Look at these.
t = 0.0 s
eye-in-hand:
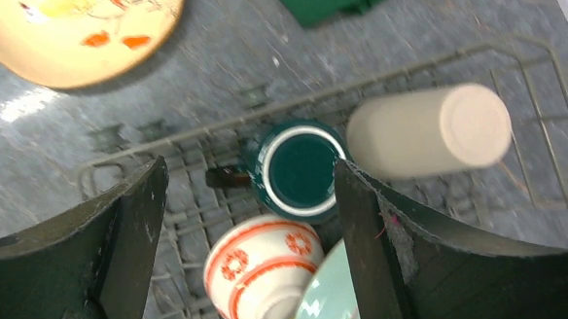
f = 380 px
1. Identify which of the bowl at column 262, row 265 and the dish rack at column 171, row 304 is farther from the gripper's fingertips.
dish rack
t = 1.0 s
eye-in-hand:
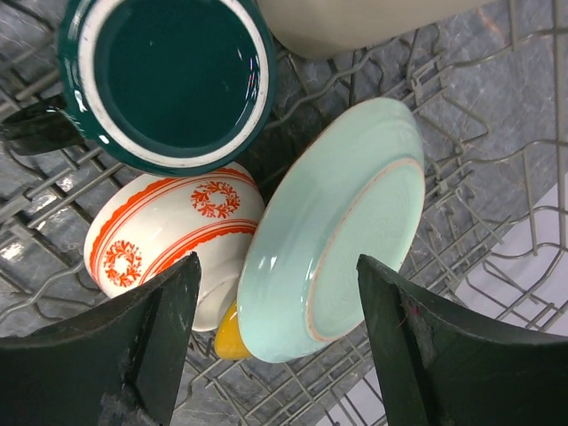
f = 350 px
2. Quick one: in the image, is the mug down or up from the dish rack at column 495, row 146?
down
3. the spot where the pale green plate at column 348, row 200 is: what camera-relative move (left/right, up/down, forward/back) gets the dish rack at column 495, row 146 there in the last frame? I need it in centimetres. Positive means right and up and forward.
(-18.9, -6.4, -17.8)
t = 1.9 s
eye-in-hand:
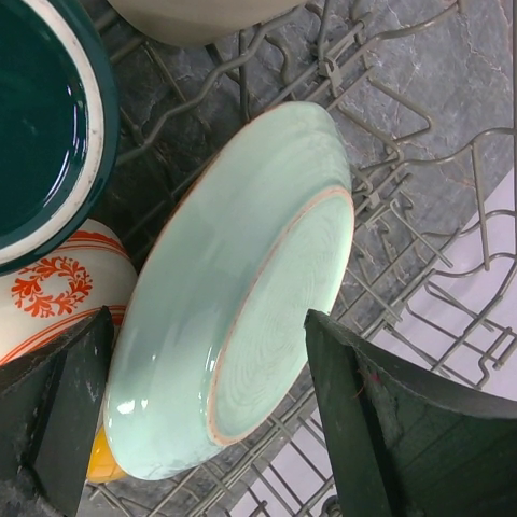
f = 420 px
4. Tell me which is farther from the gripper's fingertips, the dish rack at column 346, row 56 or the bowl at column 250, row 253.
dish rack
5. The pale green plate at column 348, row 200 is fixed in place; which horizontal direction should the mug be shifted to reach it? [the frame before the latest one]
right
